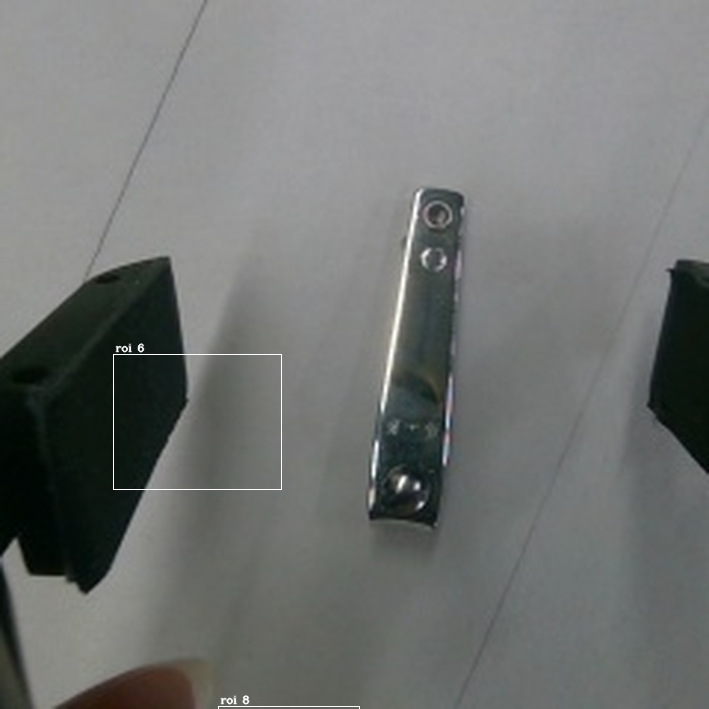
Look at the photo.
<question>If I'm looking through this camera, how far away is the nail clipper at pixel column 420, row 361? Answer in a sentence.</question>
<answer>From the lens, the nail clipper at pixel column 420, row 361 is about 107mm away.</answer>
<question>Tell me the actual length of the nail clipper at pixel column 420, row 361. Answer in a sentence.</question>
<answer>Based on the photo, the length of the nail clipper at pixel column 420, row 361 is estimated at 57mm.</answer>
